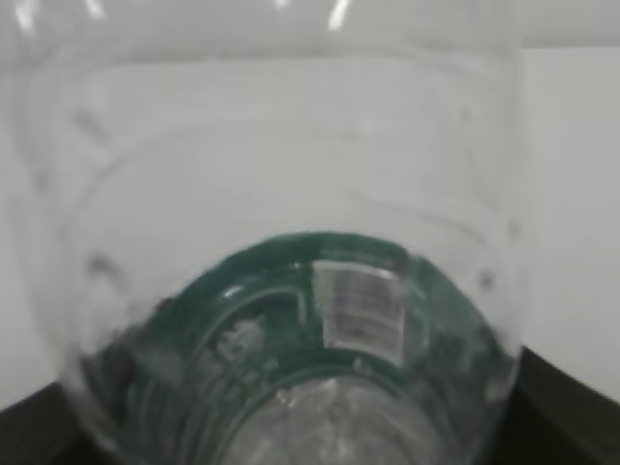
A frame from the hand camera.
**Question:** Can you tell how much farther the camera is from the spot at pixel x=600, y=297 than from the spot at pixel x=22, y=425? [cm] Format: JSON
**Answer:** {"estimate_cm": 11}

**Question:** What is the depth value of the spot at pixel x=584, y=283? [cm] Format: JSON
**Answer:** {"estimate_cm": 18}

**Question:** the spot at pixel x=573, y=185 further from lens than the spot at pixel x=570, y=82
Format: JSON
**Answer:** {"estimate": false}

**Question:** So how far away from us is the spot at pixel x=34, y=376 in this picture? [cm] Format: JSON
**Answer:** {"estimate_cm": 17}

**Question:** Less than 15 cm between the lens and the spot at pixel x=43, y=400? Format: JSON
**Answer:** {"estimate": true}

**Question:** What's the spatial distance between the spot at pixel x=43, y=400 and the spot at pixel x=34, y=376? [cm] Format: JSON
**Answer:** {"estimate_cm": 11}

